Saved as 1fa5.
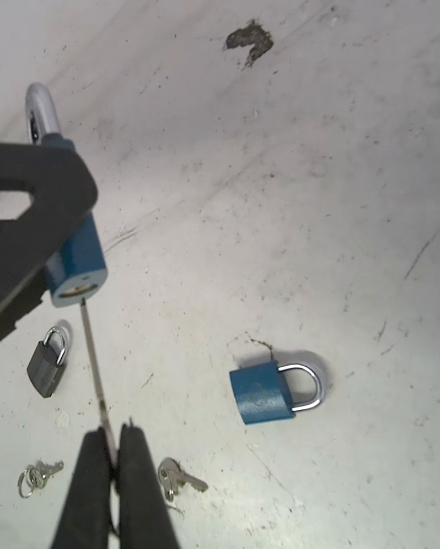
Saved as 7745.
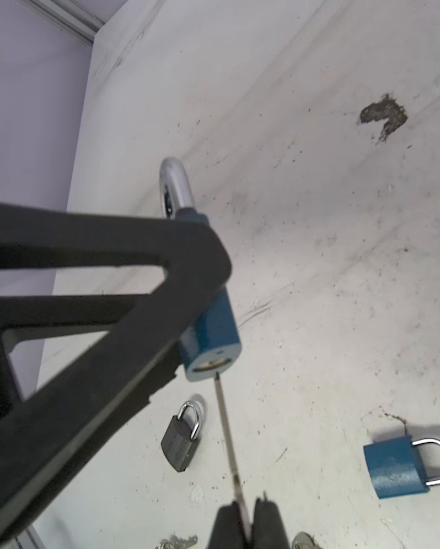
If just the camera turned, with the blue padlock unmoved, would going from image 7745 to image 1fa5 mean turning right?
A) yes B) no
A
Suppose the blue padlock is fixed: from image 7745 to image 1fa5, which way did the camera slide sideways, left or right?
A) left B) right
B
